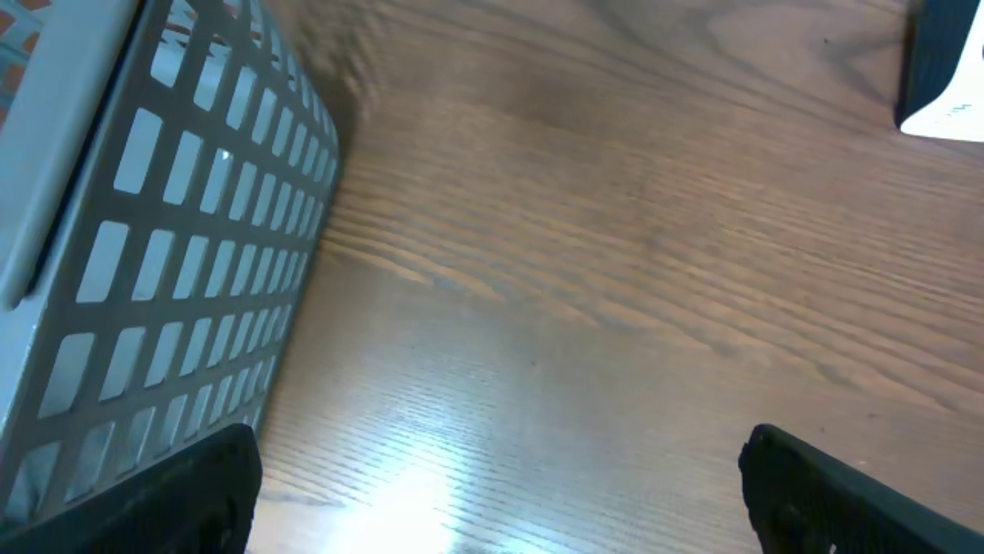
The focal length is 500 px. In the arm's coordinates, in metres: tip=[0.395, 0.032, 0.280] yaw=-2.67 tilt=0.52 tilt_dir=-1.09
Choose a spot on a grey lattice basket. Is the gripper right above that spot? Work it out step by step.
Grey lattice basket: at (169, 139)
Where the gripper would land: (493, 346)
Error right in the picture ≈ -0.112 m
Error up in the picture ≈ 0.085 m
Picture right, in the arm's axes = (cos(yaw), sin(yaw)) = (cos(-2.67), sin(-2.67)) = (-0.891, -0.454)
Picture up, in the arm's axes = (-sin(yaw), cos(yaw)) = (0.454, -0.891)
Move = error right × picture right + error up × picture up = -0.112 × (-0.891, -0.454) + 0.085 × (0.454, -0.891) = (0.138, -0.025) m
Target = tip + move = (0.395, 0.032) + (0.138, -0.025) = (0.533, 0.007) m
Length of the move = √(0.138² + (-0.025)²) = 0.140 m
Lined up (within 0.02 m)? 0.140 ≥ 0.02, so no
